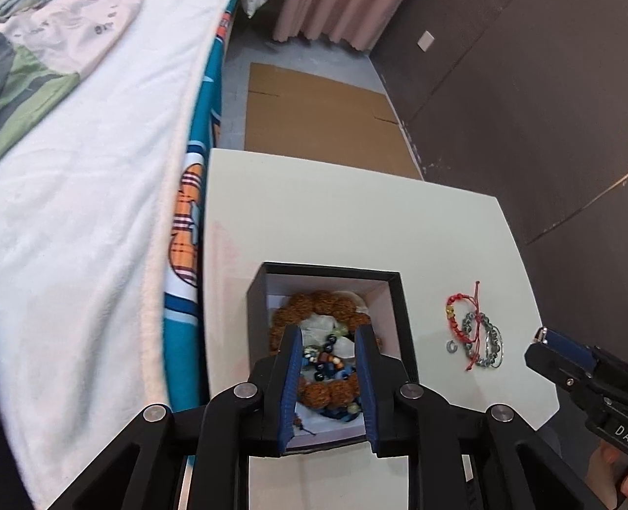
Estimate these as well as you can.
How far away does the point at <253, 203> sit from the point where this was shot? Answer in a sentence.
From the viewpoint of this photo, the point at <253, 203> is 0.271m away.
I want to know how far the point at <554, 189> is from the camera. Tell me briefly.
The point at <554, 189> is at a depth of 0.611m.
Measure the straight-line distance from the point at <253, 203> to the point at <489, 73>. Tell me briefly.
Straight-line distance, the point at <253, 203> to the point at <489, 73>: 1.018m.
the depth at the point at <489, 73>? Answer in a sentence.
The photo places the point at <489, 73> at a depth of 0.778m.
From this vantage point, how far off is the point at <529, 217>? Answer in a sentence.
The estimated depth of the point at <529, 217> from the camera is 0.693m.
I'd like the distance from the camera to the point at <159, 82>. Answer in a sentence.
The camera sees the point at <159, 82> at a depth of 0.295m.
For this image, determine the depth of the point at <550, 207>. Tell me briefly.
From the lens, the point at <550, 207> is about 0.625m away.
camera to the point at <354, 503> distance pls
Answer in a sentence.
From where the picture was taken, the point at <354, 503> is about 0.179m away.
